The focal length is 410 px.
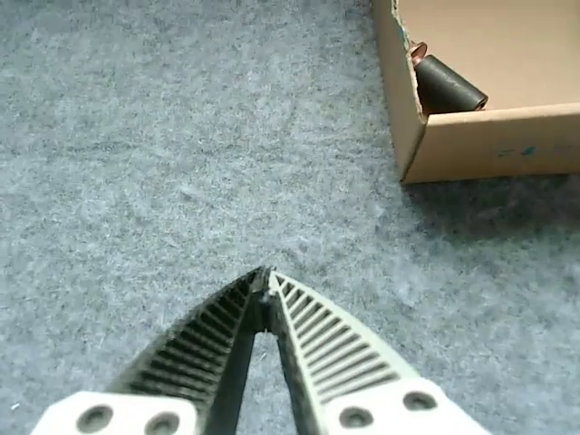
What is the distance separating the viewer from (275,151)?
0.663 feet

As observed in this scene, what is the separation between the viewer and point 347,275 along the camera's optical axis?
0.581ft

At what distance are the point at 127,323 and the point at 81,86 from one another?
0.137m

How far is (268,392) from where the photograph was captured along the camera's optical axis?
16.4cm

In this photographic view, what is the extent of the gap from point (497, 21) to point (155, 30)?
188 millimetres

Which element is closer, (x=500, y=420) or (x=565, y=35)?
(x=500, y=420)

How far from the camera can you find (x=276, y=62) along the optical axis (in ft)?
0.726

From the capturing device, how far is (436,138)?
15.0 cm

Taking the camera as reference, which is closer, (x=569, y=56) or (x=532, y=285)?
(x=532, y=285)

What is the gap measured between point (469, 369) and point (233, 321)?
10.7cm

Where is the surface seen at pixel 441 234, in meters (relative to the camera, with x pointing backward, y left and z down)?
(-0.179, -0.067, 0.008)

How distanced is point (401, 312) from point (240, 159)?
103 mm

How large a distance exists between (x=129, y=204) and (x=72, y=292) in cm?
4.7

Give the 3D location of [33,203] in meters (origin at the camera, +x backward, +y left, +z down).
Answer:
(-0.205, 0.128, -0.006)

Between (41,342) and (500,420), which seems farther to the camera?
(41,342)

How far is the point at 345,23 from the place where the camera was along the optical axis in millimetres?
227

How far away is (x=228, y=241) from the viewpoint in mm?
188

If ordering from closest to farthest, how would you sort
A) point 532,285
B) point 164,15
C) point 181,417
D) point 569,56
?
point 181,417 → point 532,285 → point 569,56 → point 164,15

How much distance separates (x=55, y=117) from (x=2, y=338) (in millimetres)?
116

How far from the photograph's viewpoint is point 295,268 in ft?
0.592

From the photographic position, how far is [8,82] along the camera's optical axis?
0.772ft

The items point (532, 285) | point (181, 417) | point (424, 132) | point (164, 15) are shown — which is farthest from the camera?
point (164, 15)

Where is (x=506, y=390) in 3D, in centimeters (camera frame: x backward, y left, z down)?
(-15.6, -8.3, 6.6)
